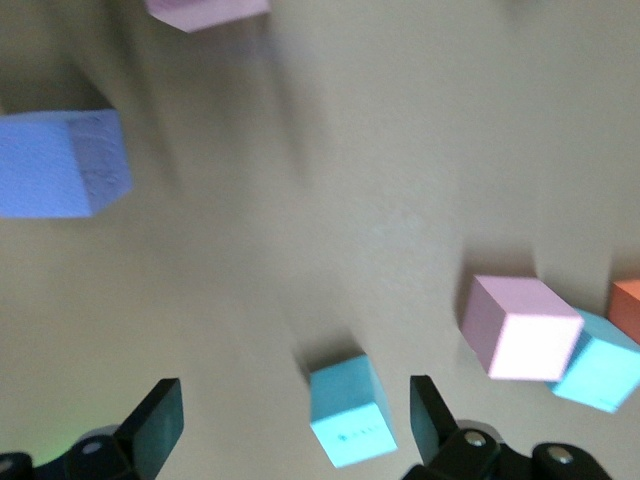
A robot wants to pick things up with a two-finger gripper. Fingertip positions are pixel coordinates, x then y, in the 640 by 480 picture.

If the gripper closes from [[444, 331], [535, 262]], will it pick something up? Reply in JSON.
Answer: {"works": false, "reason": "slips"}

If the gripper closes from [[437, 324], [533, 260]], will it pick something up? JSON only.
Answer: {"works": false, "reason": "slips"}

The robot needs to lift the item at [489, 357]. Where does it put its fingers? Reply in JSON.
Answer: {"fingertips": [[471, 354], [558, 287]]}

